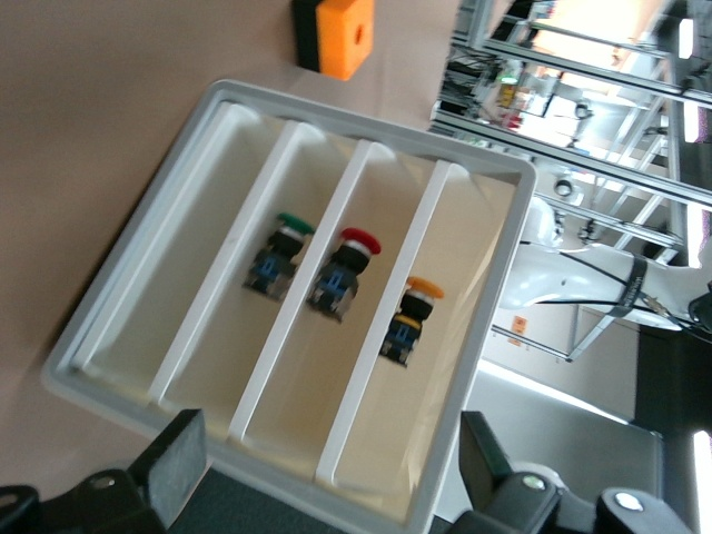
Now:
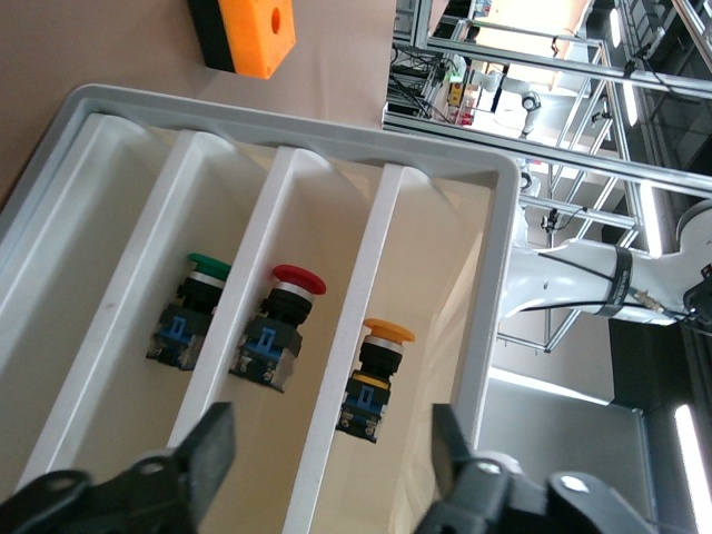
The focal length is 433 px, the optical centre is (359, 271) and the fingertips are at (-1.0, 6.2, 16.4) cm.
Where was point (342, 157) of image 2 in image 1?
[405, 151]
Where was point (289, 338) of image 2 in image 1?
[351, 283]
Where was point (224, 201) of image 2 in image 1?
[308, 175]
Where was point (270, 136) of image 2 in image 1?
[354, 130]
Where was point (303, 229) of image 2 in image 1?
[367, 204]
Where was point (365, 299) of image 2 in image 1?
[411, 261]
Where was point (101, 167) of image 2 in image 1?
[223, 141]
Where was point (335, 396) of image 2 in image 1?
[380, 331]
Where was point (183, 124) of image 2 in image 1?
[289, 115]
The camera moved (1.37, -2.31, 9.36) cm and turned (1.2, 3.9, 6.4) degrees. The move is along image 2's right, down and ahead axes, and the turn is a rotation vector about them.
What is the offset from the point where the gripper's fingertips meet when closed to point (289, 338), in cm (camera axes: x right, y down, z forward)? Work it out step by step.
Same point in image 1: (351, 283)
Lens distortion: small
Without the rotation = (351, 283) rotated by (-1.2, -3.9, -6.4) degrees = (323, 295)
Disparity in y = 295 − 338 = -43 px
Pixels from centre = 295 − 271 = 24 px
Depth = (focal length × move down − pixels from centre × move ahead) ÷ disparity = (433 × (-2.31) − 24 × 9.36) ÷ (-43) = (-1000.23 − 224.64) ÷ (-43) = -1224.87 ÷ (-43) = 28.5 cm
Right of the camera = (x − centre x) × depth ÷ focal length = (289 − 359) × 28.5 ÷ 433 = -4.6 cm
Down from the camera = (y − centre y) × depth ÷ focal length = (338 − 271) × 28.5 ÷ 433 = 4.4 cm
From the fingertips = (right, down, depth) − fingertips = (-4.6, 4.4, 28.5) − (-1.0, 6.2, 16.4) = (-3.6, -1.8, 12.1) cm
Is that point where the fingertips would close? no
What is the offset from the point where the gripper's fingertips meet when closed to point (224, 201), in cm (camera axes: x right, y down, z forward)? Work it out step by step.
Same point in image 1: (308, 175)
Lens distortion: small
Without the rotation = (308, 175) rotated by (-1.2, -3.9, -6.4) degrees = (268, 191)
Disparity in x = 268 − 224 = 44 px
Pixels from centre = 268 − 359 = -91 px
Depth = (focal length × move right − pixels from centre × move ahead) ÷ disparity = (433 × 1.37 − (-91) × 9.36) ÷ 44 = (593.21 − (-851.76)) ÷ 44 = 1444.97 ÷ 44 = 32.8 cm
Right of the camera = (x − centre x) × depth ÷ focal length = (224 − 359) × 32.8 ÷ 433 = -10.2 cm
Down from the camera = (y − centre y) × depth ÷ focal length = (201 − 271) × 32.8 ÷ 433 = -5.3 cm
From the fingertips = (right, down, depth) − fingertips = (-10.2, -5.3, 32.8) − (-1.0, 6.2, 16.4) = (-9.2, -11.5, 16.4) cm
Is that point where the fingertips would close? no
